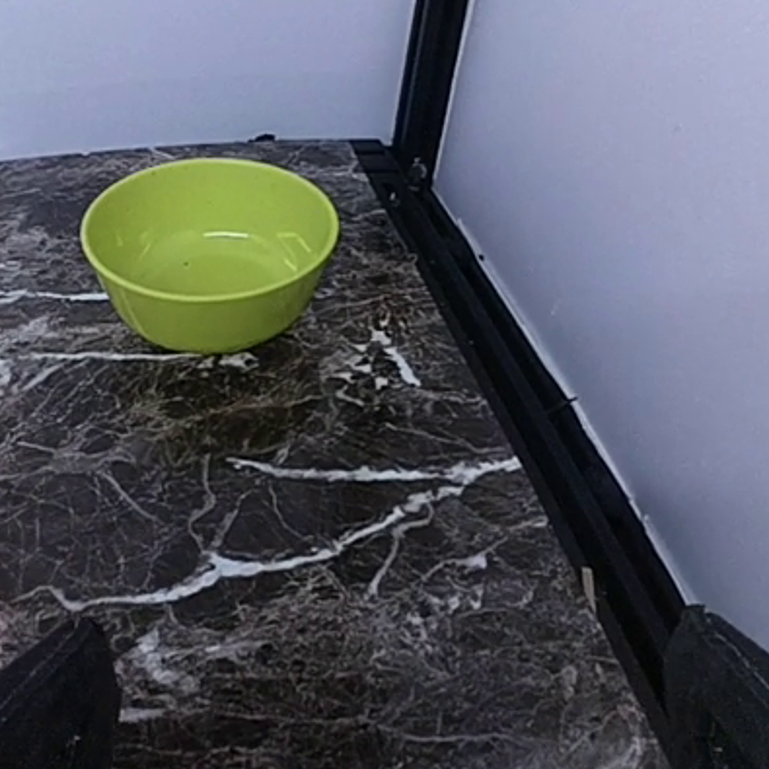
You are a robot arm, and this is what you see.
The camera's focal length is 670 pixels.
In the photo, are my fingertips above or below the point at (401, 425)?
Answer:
below
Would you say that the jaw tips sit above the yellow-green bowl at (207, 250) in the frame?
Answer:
no
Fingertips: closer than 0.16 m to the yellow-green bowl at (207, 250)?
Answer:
no
